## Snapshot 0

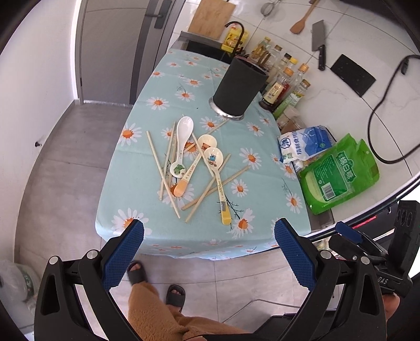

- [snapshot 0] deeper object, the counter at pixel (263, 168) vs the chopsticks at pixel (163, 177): The counter
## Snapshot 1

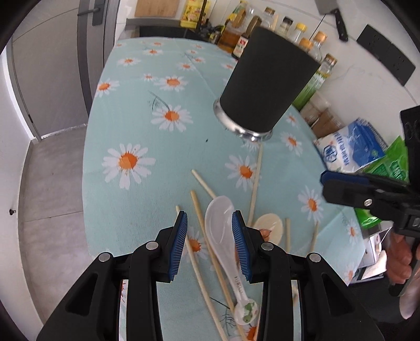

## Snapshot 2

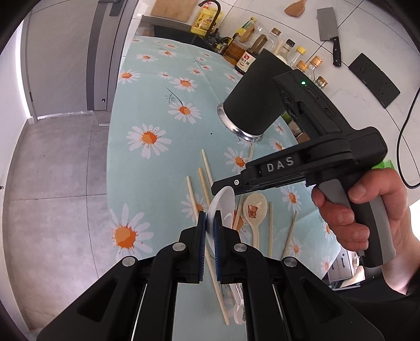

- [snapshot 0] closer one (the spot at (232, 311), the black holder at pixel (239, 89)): The black holder at pixel (239, 89)
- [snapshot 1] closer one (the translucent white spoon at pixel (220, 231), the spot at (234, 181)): The translucent white spoon at pixel (220, 231)
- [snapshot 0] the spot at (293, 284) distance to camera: 116.7 centimeters
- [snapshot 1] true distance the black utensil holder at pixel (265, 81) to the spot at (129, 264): 22.9 centimeters
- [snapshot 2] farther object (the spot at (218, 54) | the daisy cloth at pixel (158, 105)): The spot at (218, 54)
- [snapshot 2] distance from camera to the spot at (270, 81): 21.9 centimeters
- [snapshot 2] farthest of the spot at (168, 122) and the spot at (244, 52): The spot at (244, 52)
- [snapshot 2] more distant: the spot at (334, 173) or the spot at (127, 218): The spot at (127, 218)
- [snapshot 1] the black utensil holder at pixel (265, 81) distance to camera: 17.6 centimeters
